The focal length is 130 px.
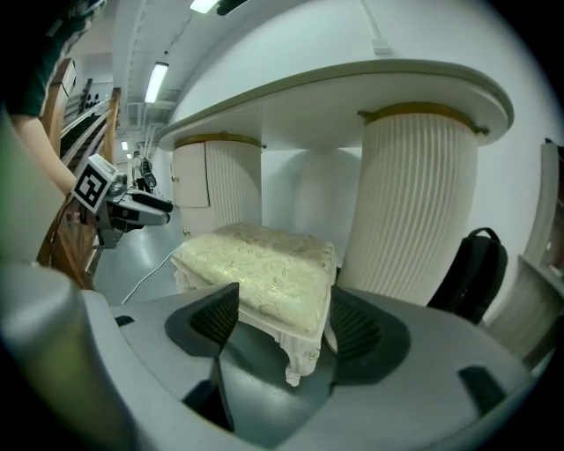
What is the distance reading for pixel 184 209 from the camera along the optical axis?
44.5 cm

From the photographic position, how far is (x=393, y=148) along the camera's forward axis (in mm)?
176

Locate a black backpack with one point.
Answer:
(471,272)

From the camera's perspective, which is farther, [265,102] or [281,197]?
[281,197]

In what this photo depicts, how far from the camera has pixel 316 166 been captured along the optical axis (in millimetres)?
652

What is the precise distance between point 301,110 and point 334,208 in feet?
1.651

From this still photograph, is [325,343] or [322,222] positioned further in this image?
[322,222]

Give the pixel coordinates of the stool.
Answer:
(264, 269)

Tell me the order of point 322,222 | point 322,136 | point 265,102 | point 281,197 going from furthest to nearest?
point 281,197 > point 322,222 > point 322,136 > point 265,102

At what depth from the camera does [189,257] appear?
0.817 feet

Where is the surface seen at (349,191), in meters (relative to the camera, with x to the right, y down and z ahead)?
(0.319, -0.159, 0.595)

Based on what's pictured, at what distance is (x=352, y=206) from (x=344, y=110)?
468 millimetres

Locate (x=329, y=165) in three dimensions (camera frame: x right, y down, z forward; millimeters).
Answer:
(230, -297, 615)

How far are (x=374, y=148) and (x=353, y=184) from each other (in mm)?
391

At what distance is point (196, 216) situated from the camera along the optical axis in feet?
1.465

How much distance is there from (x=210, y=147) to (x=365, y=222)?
49.9 cm

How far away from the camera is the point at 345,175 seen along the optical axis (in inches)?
23.08

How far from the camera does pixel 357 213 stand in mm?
309

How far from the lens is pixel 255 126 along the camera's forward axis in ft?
1.106
